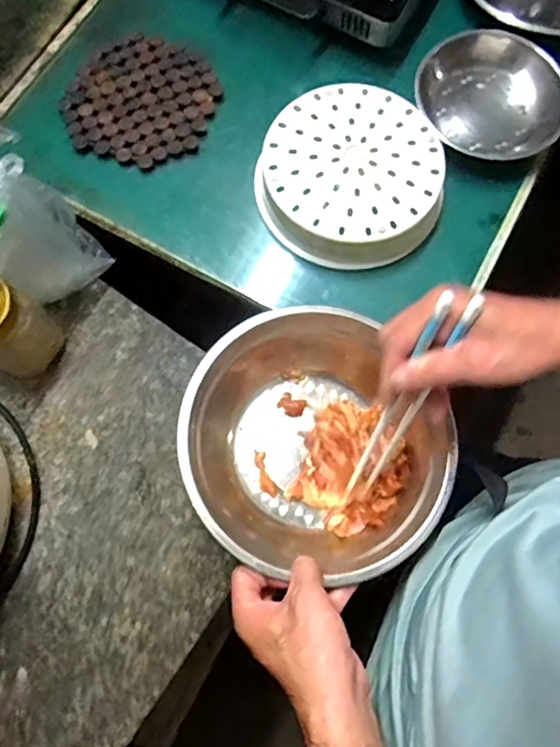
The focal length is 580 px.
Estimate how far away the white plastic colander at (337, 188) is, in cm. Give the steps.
Edges: (253, 178), (444, 178)
True size ≈ 20.7 cm
Size in the image = 444 − 253 = 191 px
Distance from the camera = focal length × true size ÷ size in the image = 580 × 20.7 ÷ 191 = 62.9 cm
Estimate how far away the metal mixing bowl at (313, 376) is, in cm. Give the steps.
Edges: (176, 447), (458, 447)
True size ≈ 25.4 cm
Size in the image = 458 − 176 = 282 px
Distance from the camera = focal length × true size ÷ size in the image = 580 × 25.4 ÷ 282 = 52.2 cm
